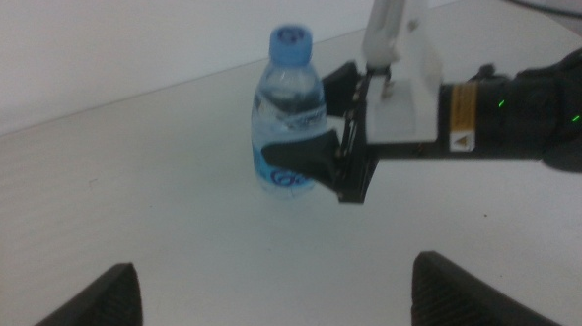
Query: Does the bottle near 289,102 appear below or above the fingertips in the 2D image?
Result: In the 2D image, the bottle near 289,102 is above the fingertips.
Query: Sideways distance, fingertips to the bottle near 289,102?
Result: Looks like 1.4 centimetres right.
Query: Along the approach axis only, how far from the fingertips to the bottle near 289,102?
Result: Estimated 24.2 centimetres.
